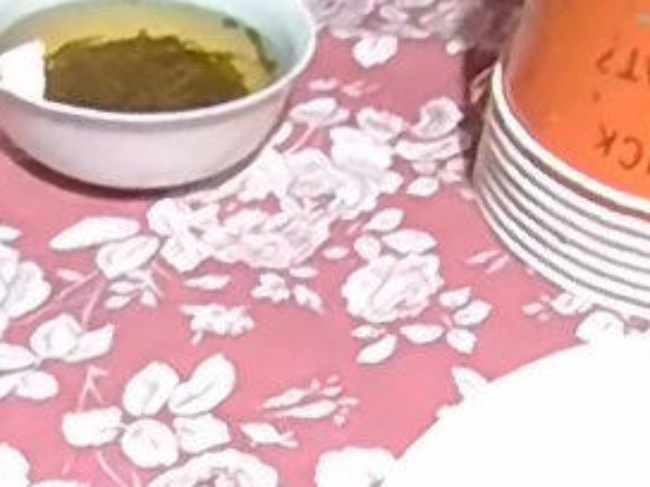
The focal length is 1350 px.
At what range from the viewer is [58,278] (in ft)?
1.754

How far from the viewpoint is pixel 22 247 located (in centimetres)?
54.6

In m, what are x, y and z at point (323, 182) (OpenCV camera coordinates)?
(-0.001, -0.027, 0.602)

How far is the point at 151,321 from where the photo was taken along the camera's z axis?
1.704 feet

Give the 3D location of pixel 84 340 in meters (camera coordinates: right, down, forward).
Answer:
(-0.090, 0.036, 0.510)

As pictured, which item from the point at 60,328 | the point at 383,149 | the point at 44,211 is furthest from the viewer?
the point at 383,149

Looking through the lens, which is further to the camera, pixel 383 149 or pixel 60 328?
pixel 383 149

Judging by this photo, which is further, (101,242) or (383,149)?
(383,149)

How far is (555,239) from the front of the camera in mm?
551

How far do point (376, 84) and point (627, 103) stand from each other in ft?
0.616

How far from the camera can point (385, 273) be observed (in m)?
0.557

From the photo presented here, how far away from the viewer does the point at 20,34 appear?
0.595m

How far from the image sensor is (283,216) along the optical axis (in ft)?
1.901

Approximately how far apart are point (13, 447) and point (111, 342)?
61mm

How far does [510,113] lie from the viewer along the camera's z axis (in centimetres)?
57.0

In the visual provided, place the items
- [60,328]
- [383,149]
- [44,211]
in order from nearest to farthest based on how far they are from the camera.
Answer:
[60,328]
[44,211]
[383,149]

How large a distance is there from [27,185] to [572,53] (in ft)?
0.774

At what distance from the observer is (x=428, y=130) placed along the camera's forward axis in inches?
25.33

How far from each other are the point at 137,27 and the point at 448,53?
166mm

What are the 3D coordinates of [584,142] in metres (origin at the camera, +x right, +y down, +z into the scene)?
(0.101, -0.040, 0.525)

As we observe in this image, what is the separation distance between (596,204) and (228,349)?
0.156 metres

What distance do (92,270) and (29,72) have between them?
0.099m
